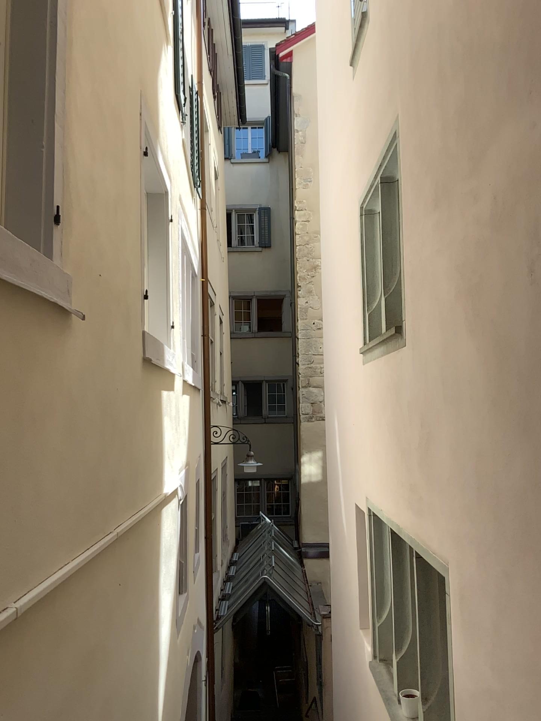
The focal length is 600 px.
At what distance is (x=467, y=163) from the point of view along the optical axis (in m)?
2.51

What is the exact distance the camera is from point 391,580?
13.2 feet

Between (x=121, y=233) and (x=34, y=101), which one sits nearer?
(x=34, y=101)

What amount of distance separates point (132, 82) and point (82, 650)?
9.68 feet

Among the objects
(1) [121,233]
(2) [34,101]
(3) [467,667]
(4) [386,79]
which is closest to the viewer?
(2) [34,101]

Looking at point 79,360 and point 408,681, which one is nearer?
point 79,360

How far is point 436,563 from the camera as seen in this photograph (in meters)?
3.08

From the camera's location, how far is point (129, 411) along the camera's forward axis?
10.7 ft

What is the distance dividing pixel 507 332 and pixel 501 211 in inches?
17.4

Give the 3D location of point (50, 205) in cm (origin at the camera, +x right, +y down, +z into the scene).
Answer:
(-79, -55, 214)

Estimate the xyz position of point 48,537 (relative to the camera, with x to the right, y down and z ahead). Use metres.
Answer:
(-0.75, 0.60, 2.01)

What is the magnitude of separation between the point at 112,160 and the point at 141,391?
4.53 feet

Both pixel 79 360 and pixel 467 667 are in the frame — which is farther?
pixel 467 667

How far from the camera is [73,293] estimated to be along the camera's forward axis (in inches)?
90.3

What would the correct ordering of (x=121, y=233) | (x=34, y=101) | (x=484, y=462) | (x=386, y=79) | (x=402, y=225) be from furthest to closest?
(x=386, y=79) > (x=402, y=225) > (x=121, y=233) > (x=484, y=462) > (x=34, y=101)

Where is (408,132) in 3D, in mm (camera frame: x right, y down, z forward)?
(777, -1282, 3404)

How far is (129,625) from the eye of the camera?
3.16 m

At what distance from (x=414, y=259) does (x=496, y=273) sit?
1192 mm

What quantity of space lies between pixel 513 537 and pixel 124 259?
2.20 meters

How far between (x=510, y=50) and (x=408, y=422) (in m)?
2.13

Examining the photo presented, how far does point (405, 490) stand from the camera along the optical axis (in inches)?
146

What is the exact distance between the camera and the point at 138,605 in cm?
340

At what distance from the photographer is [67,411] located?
223cm
